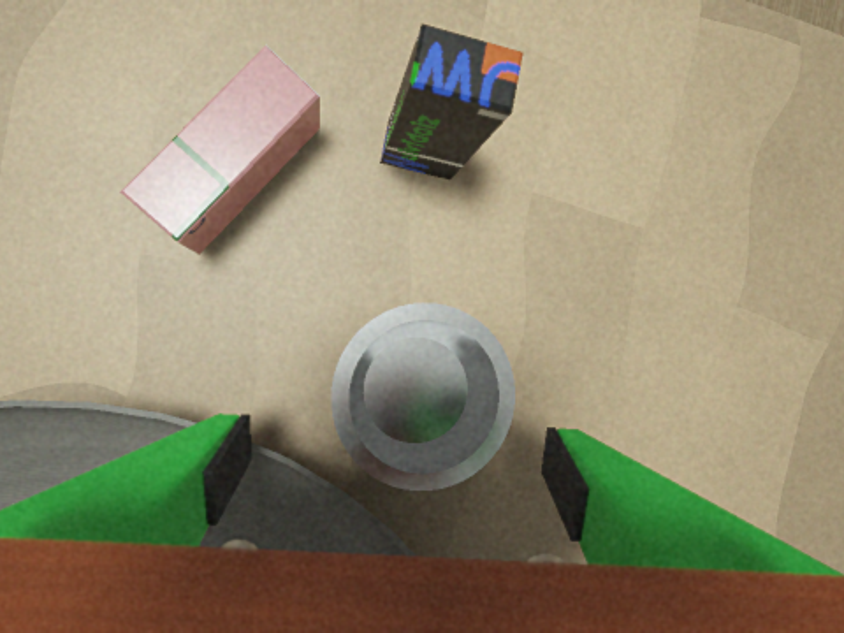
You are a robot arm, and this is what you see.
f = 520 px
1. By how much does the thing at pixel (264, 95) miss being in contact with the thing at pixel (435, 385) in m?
~0.047 m
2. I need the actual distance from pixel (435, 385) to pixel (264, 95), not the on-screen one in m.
~0.091 m
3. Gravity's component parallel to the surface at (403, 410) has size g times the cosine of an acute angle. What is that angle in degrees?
~90 deg
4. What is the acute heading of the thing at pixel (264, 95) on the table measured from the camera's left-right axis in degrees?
~48 deg
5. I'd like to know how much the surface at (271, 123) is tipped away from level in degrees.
~1 deg
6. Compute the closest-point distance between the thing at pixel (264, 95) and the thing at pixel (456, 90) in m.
~0.019 m
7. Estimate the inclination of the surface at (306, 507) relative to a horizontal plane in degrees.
~31 deg
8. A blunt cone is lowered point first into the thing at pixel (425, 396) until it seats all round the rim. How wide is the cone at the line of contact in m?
~0.041 m
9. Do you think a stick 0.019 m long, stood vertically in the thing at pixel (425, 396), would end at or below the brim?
No
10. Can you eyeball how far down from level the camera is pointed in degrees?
~79 deg
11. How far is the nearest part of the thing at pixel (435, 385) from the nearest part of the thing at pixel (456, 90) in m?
~0.039 m
